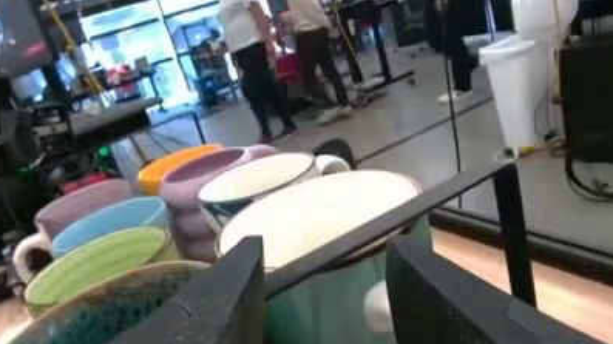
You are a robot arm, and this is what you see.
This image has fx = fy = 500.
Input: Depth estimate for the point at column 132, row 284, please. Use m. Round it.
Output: ~0.24 m.
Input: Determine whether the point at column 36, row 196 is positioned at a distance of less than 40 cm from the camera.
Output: Nope.
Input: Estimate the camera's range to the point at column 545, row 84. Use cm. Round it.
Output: ~247 cm.
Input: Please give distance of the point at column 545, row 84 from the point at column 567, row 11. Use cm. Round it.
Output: ~34 cm.
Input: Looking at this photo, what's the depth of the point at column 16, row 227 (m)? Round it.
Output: ~0.66 m.
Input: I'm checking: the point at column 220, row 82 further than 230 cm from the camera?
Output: Yep.
